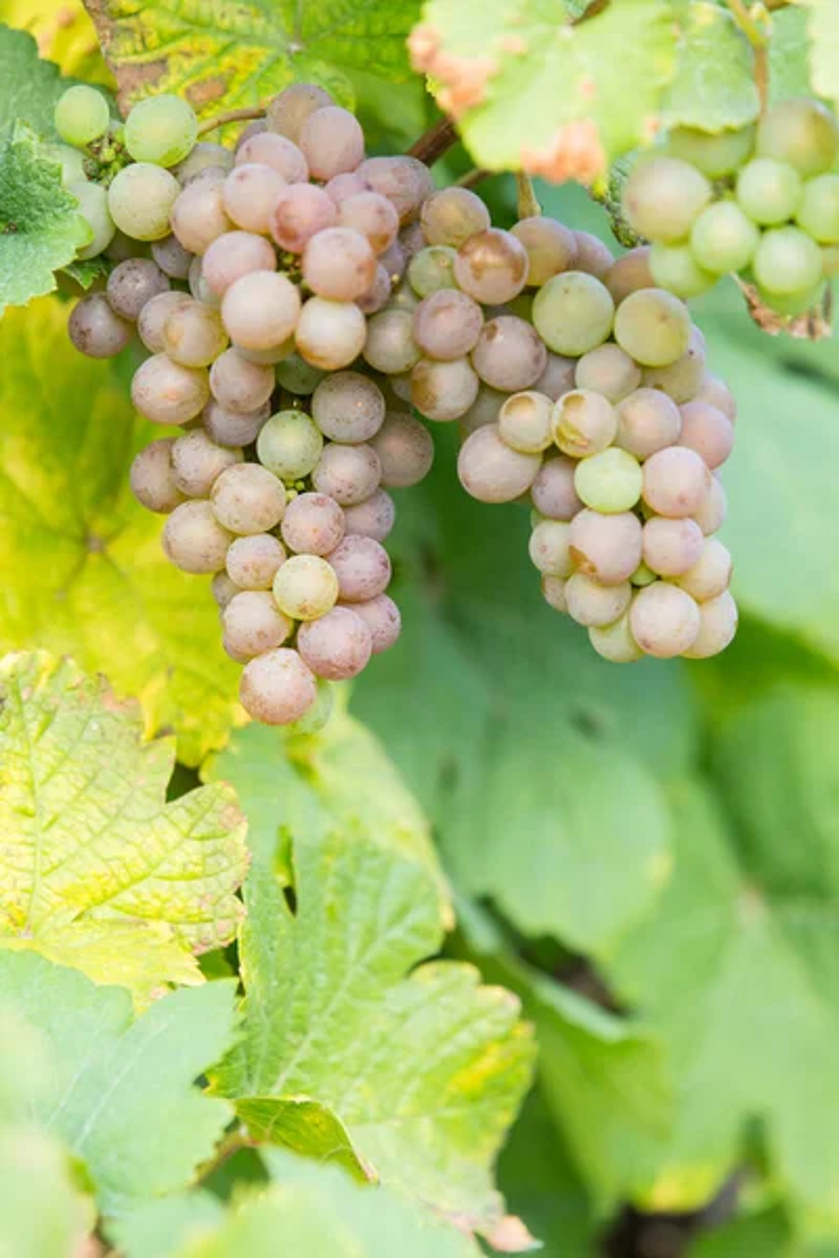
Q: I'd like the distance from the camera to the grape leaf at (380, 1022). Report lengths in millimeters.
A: 455 mm
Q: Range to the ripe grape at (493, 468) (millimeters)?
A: 373 mm
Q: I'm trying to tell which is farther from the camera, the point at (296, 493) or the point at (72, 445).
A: the point at (72, 445)
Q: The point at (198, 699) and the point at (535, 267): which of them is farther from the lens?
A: the point at (198, 699)
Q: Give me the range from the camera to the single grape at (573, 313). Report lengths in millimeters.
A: 365 mm
